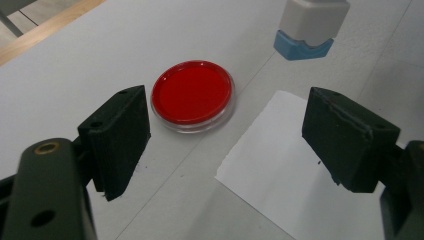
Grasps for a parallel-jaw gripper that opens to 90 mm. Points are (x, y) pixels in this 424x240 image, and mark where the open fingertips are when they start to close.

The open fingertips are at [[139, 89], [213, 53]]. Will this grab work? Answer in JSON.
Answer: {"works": false, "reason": "slips"}

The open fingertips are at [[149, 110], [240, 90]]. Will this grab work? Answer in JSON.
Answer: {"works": true}

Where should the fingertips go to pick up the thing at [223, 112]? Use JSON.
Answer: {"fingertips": [[149, 111], [238, 85]]}

